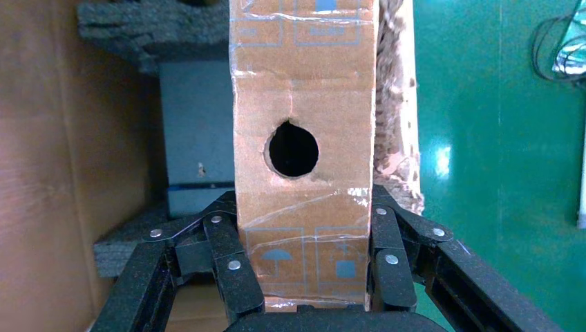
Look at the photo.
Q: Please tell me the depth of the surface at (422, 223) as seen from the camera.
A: It's roughly 110 millimetres from the lens.
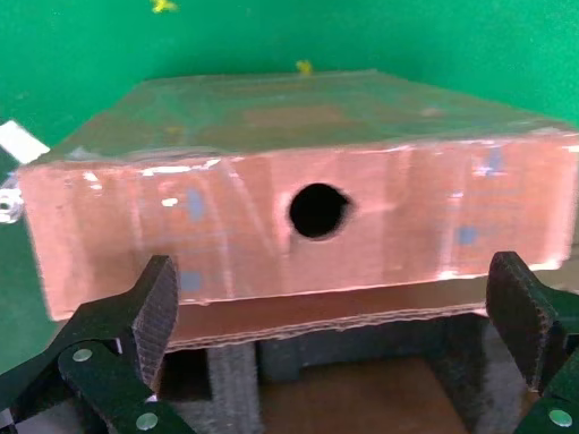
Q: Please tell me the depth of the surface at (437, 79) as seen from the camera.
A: It's roughly 377 millimetres from the lens.
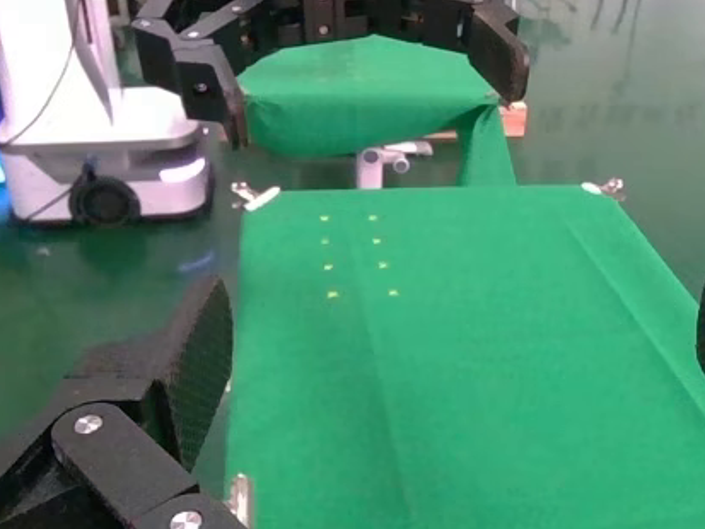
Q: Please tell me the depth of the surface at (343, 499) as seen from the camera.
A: It's roughly 637 millimetres from the lens.
